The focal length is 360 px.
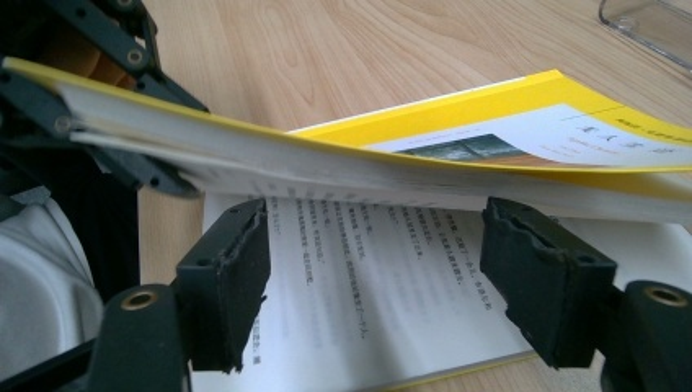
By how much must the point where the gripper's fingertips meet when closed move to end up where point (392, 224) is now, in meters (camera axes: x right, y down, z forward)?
(0.016, 0.006, 0.071)

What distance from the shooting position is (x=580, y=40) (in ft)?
0.807

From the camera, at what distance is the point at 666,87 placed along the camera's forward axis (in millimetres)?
211

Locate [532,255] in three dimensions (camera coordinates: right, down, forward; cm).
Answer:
(4.1, 1.3, 7.6)

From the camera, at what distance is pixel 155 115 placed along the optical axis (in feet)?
0.359

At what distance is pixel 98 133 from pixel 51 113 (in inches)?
0.62

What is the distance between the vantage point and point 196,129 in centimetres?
11.0

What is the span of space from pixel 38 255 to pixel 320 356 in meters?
0.218

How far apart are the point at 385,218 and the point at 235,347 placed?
12.5 centimetres

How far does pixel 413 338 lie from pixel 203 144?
115mm

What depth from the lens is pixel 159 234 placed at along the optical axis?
201mm

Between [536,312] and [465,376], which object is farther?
[465,376]

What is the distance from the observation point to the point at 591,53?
236 mm

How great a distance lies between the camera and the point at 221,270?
0.067 metres

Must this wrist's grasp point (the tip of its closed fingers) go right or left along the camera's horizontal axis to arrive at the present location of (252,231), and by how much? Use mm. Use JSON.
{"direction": "left", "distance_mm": 31}

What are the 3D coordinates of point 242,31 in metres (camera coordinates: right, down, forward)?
(-0.091, -0.148, 0.315)

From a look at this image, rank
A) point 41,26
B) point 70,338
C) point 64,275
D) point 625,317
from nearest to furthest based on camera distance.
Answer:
1. point 625,317
2. point 41,26
3. point 70,338
4. point 64,275

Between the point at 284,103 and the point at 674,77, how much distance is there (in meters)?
0.247

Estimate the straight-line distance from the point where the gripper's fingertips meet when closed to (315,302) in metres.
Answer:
0.072

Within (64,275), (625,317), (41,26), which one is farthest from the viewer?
(64,275)

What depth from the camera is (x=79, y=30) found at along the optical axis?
0.130 metres

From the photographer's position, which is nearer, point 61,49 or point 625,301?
point 625,301

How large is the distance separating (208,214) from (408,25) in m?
0.213

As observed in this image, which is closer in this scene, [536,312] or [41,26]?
[536,312]

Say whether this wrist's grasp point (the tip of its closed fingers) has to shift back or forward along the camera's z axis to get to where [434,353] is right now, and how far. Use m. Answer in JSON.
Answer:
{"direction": "forward", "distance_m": 0.035}

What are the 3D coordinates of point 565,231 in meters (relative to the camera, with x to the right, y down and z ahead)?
(0.048, 0.007, 0.077)

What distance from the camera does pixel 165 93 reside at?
0.136 metres
